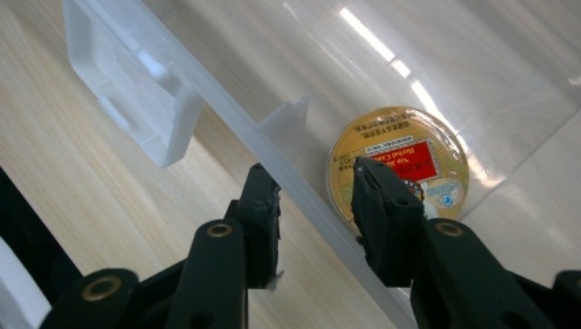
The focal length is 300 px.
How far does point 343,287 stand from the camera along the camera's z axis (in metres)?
0.170

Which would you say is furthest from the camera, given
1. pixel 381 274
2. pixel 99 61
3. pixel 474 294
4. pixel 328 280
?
pixel 328 280

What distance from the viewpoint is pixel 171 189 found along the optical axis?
0.586ft

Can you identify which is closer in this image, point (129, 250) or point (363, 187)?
point (363, 187)

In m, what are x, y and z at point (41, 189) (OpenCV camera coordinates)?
(-0.152, 0.016, 0.180)

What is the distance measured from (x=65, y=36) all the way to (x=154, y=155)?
0.132 metres

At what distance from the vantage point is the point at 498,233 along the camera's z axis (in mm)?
169

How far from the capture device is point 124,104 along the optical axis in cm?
13.0

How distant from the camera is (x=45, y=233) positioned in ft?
0.602

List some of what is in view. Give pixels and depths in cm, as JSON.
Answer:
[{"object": "red label", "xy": [411, 158], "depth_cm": 14.8}]

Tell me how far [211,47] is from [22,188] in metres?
0.145

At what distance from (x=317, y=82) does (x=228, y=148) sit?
6.7 centimetres

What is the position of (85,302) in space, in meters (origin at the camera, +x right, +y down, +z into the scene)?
(-0.036, 0.024, 0.052)

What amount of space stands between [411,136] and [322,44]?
0.264 ft

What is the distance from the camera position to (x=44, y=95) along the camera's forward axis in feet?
0.609

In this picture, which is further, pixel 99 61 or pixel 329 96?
pixel 329 96

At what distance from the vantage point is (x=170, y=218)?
0.177 m

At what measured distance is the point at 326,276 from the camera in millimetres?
171
